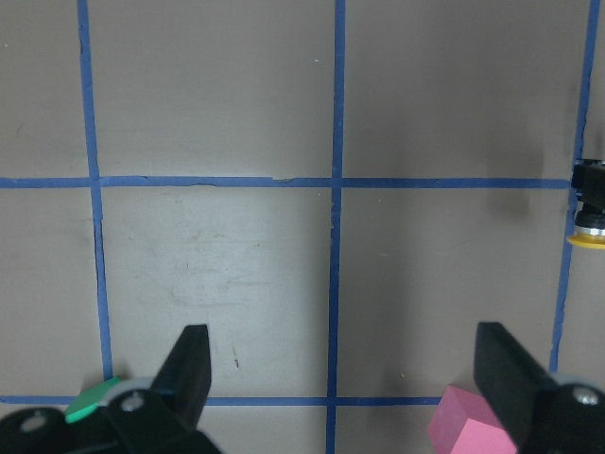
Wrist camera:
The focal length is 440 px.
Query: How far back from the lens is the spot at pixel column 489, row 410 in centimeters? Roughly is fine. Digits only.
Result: 45
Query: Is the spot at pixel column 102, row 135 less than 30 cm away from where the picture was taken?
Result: no
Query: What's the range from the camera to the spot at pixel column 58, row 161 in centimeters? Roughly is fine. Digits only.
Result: 43
